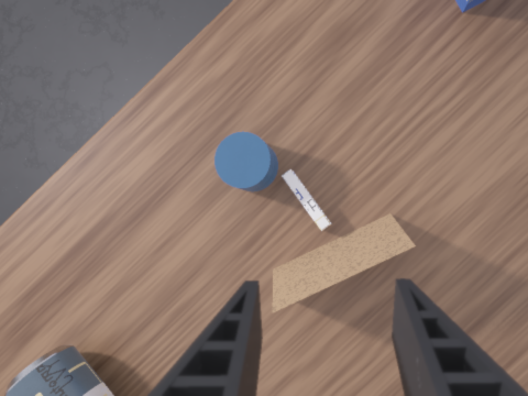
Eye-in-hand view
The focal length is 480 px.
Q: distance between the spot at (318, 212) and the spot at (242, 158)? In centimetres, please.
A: 6.8
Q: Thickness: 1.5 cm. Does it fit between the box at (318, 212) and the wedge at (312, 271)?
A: no
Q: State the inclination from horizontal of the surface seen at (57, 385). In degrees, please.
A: 40
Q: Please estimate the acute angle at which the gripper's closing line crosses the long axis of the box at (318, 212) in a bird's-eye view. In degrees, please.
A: 55
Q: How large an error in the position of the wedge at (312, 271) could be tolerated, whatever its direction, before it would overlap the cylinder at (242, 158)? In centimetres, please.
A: 5.9
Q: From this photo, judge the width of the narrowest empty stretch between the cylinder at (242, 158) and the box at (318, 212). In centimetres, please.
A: 0.6
